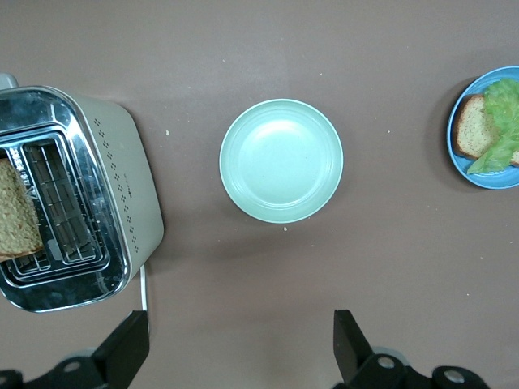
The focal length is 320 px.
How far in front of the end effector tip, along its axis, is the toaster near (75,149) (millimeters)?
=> Roughly 175 mm
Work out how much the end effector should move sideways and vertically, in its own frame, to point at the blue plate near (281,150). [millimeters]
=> Right: 42 mm / up: 109 mm
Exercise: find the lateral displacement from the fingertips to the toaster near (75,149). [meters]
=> Left: 0.188 m
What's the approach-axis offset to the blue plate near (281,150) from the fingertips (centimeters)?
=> Roughly 36.4 cm
